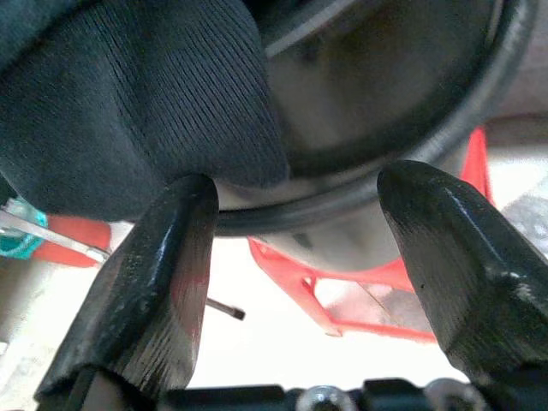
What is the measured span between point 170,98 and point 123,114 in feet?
0.04

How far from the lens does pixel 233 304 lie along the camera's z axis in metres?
0.88

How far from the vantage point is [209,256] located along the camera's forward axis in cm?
8.5

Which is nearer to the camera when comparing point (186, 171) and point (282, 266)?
point (186, 171)

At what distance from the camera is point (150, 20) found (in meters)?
0.09

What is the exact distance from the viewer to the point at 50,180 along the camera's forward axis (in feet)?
0.36

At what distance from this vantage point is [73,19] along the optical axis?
8.1 centimetres

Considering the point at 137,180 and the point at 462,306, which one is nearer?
the point at 462,306

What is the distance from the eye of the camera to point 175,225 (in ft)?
0.23

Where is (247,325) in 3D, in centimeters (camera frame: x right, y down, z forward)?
(-6.6, 29.9, 84.2)

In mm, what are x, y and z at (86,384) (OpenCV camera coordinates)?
(-29, 28, 54)

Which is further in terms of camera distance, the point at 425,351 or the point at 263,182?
the point at 425,351

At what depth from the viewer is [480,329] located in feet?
0.20

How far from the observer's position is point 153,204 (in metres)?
0.08

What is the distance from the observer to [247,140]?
0.289ft

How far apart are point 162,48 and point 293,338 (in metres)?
0.79

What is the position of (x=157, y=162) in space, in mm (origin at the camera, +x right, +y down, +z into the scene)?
(-31, -11, 93)

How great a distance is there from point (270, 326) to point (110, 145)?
78.8 centimetres

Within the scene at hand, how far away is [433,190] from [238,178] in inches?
1.88

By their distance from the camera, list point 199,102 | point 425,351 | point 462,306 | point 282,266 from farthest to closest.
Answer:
point 425,351
point 282,266
point 199,102
point 462,306

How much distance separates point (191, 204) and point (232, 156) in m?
0.02

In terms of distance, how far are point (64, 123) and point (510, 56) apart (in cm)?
15.5

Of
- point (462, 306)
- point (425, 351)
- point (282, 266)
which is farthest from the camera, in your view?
point (425, 351)
